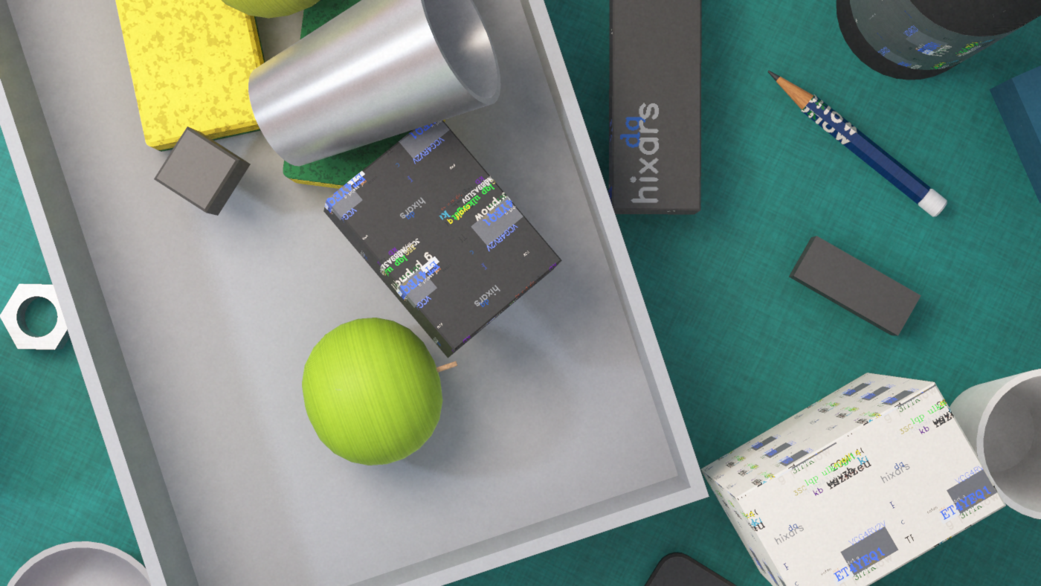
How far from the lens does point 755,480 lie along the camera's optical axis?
2.751 ft

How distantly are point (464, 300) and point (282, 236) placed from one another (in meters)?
0.126

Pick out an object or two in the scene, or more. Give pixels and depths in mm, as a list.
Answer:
- box (853,485): 823 mm

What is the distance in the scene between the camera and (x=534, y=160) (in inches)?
38.74

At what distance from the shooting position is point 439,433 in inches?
38.65

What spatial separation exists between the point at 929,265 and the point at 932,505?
0.644 ft

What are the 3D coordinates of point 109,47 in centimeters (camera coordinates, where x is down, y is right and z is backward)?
(-12.4, -20.8, -98.5)

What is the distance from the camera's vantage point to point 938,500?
0.823 meters

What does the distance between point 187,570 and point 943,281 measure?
0.406 m

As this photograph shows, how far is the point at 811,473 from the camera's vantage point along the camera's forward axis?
2.701ft

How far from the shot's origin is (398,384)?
0.914m

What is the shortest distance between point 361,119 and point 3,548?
0.298 metres

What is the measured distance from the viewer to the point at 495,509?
3.219 feet

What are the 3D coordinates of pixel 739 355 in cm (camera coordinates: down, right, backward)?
(3.1, 11.1, -98.6)

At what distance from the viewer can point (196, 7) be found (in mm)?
955

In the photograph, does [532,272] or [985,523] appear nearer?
[532,272]

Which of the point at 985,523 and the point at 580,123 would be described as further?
the point at 985,523

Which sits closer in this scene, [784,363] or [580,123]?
[580,123]
